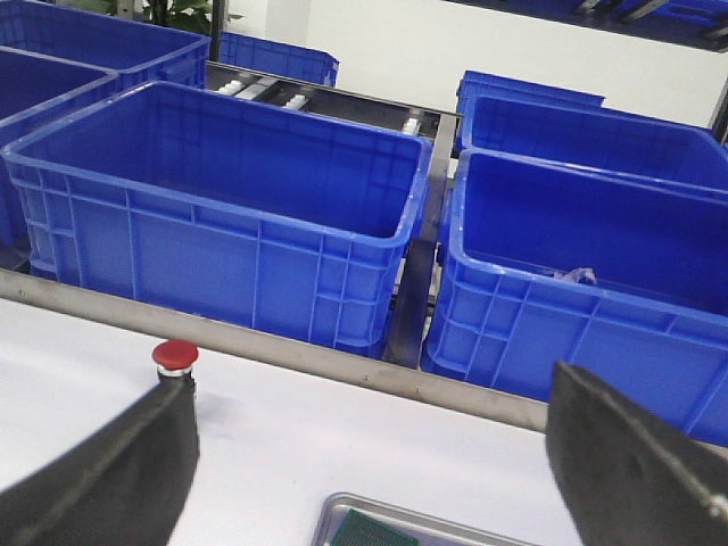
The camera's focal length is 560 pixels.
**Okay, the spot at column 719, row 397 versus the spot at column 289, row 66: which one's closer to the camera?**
The spot at column 719, row 397 is nearer.

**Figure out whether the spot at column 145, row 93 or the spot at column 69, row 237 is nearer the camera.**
The spot at column 69, row 237 is nearer the lens.

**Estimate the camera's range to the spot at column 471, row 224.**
Roughly 83.1 centimetres.

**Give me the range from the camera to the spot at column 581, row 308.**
Roughly 52.1 centimetres.

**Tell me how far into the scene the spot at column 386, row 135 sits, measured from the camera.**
Depth: 78.7 centimetres.

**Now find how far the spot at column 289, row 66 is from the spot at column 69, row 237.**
approx 162.4 centimetres

